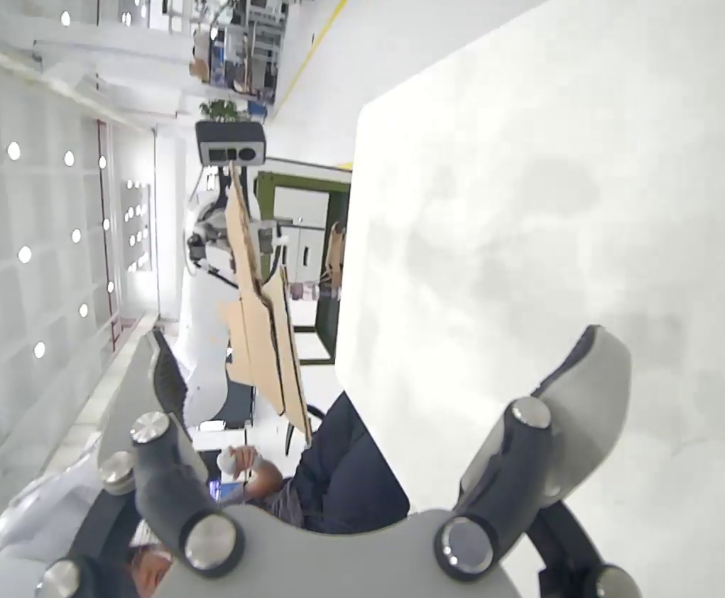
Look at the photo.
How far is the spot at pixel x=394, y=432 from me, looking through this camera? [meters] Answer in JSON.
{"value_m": 0.545}
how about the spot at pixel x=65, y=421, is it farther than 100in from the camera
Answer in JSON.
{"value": true}
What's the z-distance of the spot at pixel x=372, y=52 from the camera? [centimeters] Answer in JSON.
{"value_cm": 203.2}
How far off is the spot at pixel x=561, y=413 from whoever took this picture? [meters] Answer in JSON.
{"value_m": 0.079}
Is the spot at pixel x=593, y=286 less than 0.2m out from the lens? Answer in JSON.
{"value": false}
